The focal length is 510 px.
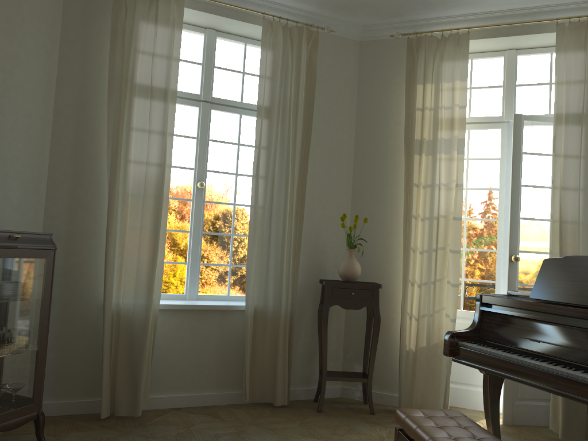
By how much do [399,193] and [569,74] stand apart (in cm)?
170

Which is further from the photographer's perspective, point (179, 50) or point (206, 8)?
point (206, 8)

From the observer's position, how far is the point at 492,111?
16.0 ft

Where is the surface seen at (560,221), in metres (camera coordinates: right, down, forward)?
(2.13, 0.01, 4.07)

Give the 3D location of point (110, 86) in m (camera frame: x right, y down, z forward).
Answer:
(-1.43, -1.04, 3.97)

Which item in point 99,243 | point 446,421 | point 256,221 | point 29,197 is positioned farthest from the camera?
point 256,221

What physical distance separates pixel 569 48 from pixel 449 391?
3199mm

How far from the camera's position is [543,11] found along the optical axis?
14.5 ft

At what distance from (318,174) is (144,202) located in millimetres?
1680

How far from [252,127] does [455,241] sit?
217cm

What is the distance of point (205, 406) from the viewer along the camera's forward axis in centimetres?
432

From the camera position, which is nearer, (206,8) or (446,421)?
(446,421)

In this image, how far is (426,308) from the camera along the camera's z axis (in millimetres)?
4490

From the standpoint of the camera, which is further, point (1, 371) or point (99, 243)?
point (99, 243)

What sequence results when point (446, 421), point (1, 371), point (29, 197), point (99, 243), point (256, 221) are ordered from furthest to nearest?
point (256, 221) > point (99, 243) > point (29, 197) > point (1, 371) > point (446, 421)

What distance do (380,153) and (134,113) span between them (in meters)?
2.29

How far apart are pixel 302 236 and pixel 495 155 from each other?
1.99m

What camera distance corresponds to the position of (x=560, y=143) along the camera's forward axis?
4.20 m

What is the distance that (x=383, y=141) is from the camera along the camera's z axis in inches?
194

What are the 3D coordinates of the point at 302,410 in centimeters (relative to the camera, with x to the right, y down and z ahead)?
(8, 164, 439)

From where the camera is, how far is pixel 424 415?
2.64 metres

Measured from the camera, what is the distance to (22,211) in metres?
3.73

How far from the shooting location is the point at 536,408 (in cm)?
436
